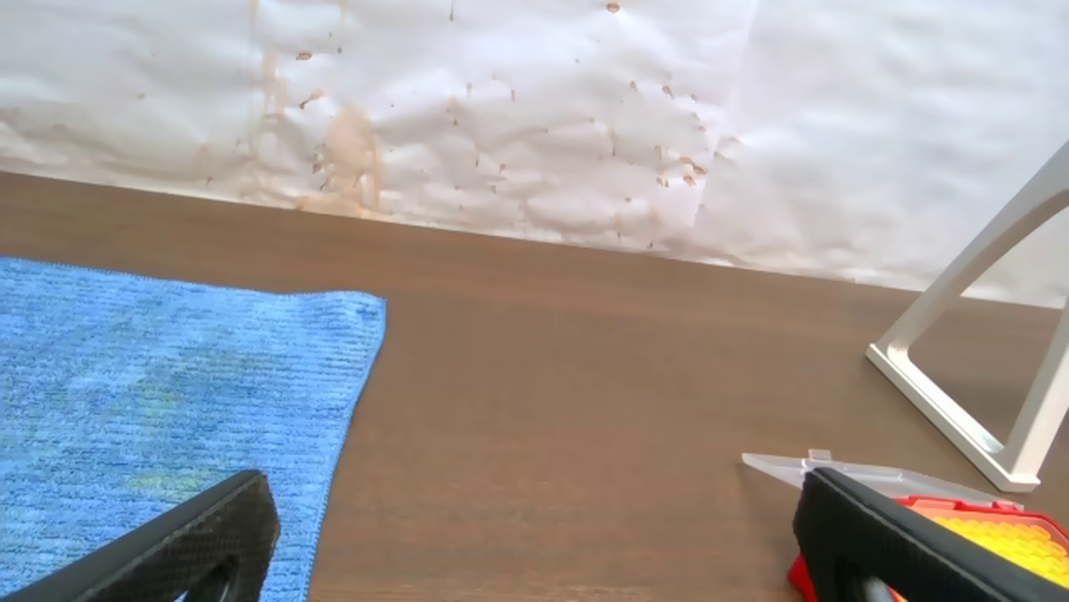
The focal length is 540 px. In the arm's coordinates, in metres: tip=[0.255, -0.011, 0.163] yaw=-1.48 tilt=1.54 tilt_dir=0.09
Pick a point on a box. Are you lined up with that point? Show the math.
Box: pixel (1003, 522)
Going straight down, the gripper lands: below the image
Offset right in the image ≈ 0.256 m
Offset up in the image ≈ 0.133 m
Image right, in the arm's axes = (cos(yaw), sin(yaw)) = (cos(-1.48), sin(-1.48)) = (0.091, -0.996)
Image up, in the arm's axes = (-sin(yaw), cos(yaw)) = (0.996, 0.091)
Move = offset right × image right + offset up × image up = 0.256 × (0.091, -0.996) + 0.133 × (0.996, 0.091) = (0.156, -0.243) m
Goal = tip + move = (0.255, -0.011) + (0.156, -0.243) = (0.411, -0.254) m
Length of the move = √(0.156² + (-0.243)²) = 0.289 m
Lined up (within 0.02 m)? 0.289 ≥ 0.02, so no
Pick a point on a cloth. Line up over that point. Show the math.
Cloth: pixel (152, 420)
Going straight down, the gripper lands: below the image
Offset right in the image ≈ -0.198 m
Offset up in the image ≈ 0.157 m
Image right, in the arm's axes = (cos(yaw), sin(yaw)) = (cos(-1.48), sin(-1.48)) = (0.091, -0.996)
Image up, in the arm's axes = (-sin(yaw), cos(yaw)) = (0.996, 0.091)
Move = offset right × image right + offset up × image up = -0.198 × (0.091, -0.996) + 0.157 × (0.996, 0.091) = (0.138, 0.211) m
Goal = tip + move = (0.255, -0.011) + (0.138, 0.211) = (0.393, 0.200) m
Length of the move = √(0.138² + 0.211²) = 0.252 m
Lined up to begin with (within 0.02 m)? 0.252 ≥ 0.02, so no
